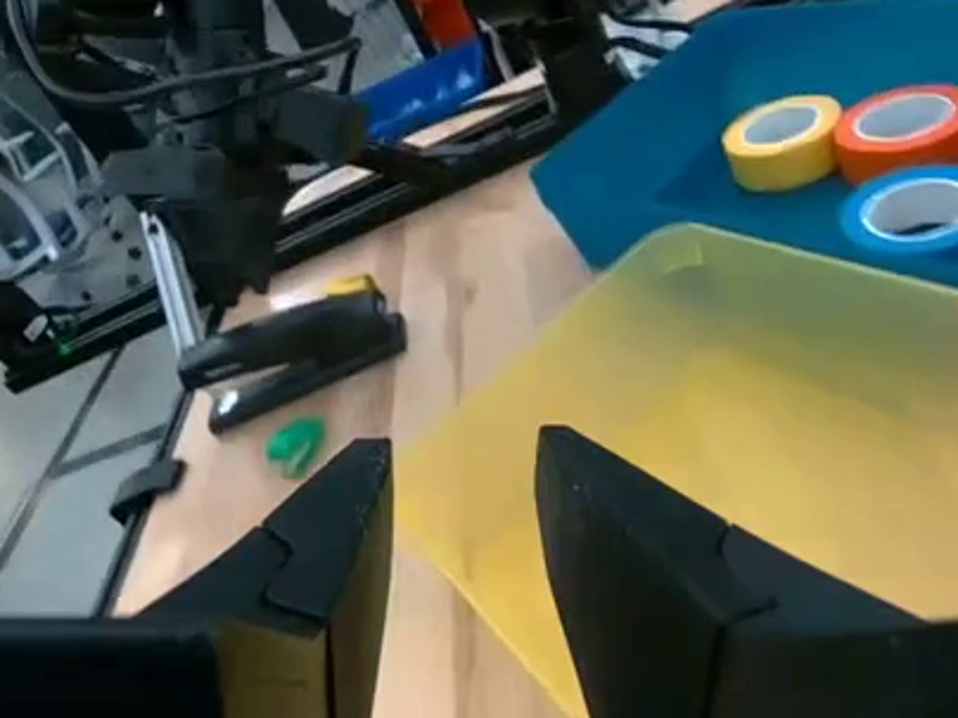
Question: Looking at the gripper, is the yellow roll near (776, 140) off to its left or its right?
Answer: right

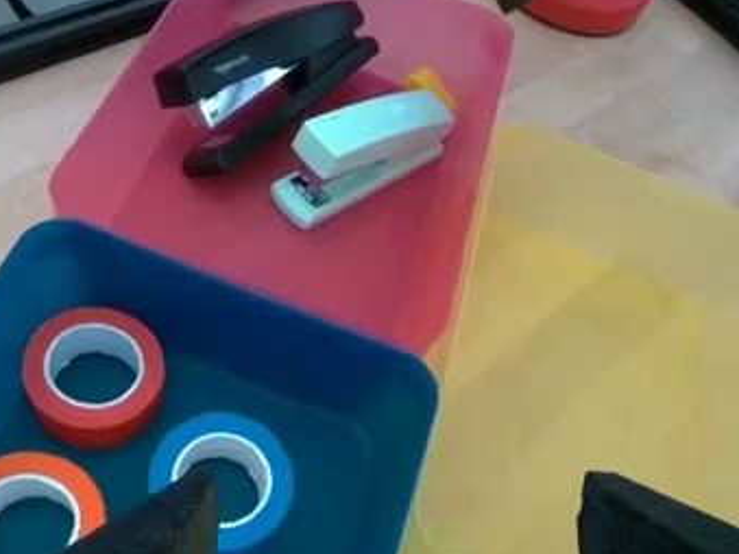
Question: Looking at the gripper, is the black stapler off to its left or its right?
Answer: left

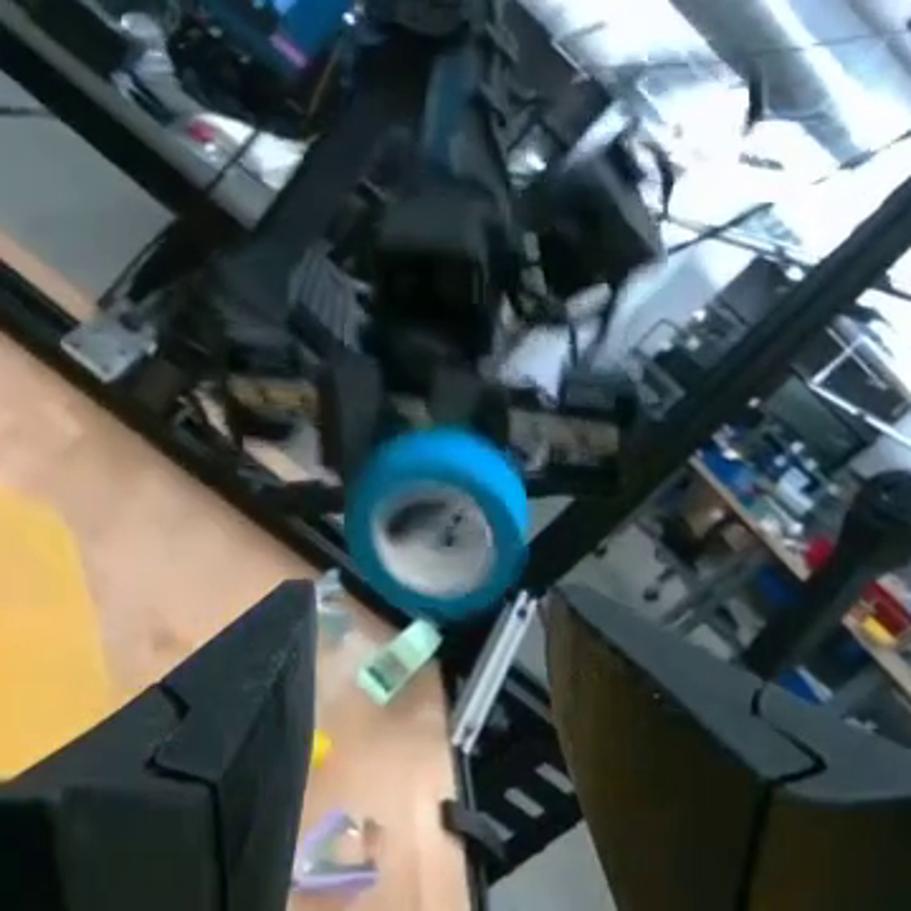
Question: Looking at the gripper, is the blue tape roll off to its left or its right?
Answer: right

